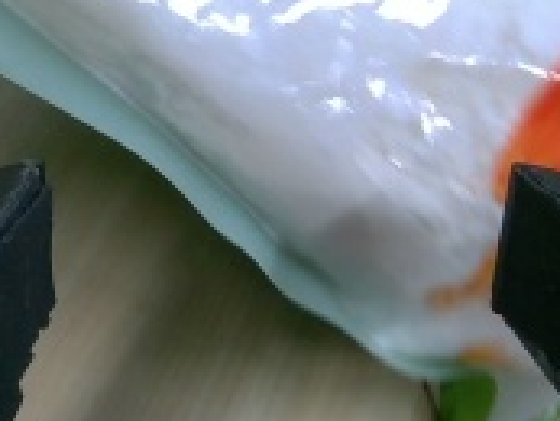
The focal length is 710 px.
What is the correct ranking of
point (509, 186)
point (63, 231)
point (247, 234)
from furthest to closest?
1. point (63, 231)
2. point (247, 234)
3. point (509, 186)

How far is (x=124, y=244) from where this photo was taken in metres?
0.157

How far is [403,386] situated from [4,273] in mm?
112

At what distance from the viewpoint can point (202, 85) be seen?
4.33 inches

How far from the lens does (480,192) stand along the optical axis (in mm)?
108

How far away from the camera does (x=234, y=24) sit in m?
0.111

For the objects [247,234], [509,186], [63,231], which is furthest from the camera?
[63,231]

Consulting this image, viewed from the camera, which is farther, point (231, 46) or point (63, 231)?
point (63, 231)

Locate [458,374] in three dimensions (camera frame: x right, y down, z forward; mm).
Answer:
(33, 30, 136)

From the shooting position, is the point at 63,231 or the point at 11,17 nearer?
the point at 11,17

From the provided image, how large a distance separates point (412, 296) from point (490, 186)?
0.027m

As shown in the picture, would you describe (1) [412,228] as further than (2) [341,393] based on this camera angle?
No

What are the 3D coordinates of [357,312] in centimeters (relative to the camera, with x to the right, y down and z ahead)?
(1.4, 1.9, 13.3)

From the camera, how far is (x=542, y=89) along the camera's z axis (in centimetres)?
11.3

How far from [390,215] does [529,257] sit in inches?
1.22

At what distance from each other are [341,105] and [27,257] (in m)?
0.058

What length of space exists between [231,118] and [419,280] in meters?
0.042

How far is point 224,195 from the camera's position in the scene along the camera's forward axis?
0.402 ft

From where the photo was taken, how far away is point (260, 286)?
0.166 meters

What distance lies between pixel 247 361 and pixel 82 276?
0.131ft

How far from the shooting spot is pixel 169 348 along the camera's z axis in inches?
5.86

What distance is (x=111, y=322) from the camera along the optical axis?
146mm

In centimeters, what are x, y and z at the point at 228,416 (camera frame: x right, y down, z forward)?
(-1.1, 4.2, 14.6)
